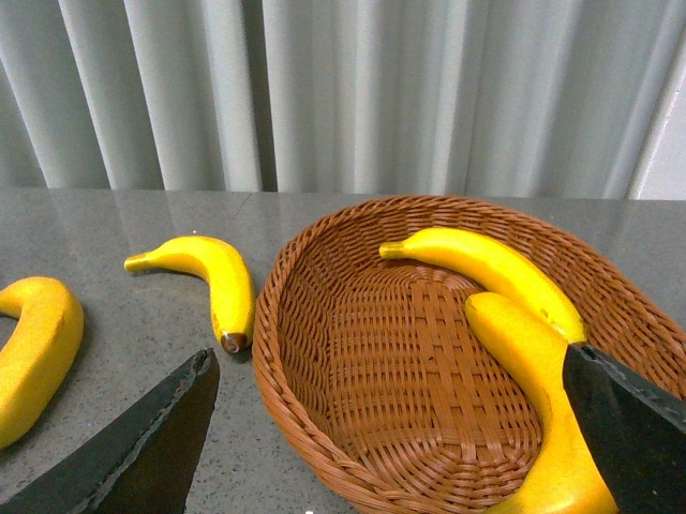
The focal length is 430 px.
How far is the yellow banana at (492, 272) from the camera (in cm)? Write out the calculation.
Physical size ≈ 15.8 cm
Opposite edges: (411, 236), (577, 311)
Size in the image = √((577 − 411)² + (311 − 236)²) = 182 px
Distance from the camera = focal length × physical size ÷ size in the image = 430 × 15.8 ÷ 182 = 37.3 cm
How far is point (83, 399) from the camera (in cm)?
29.2
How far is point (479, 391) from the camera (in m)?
0.28
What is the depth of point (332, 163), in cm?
65.7
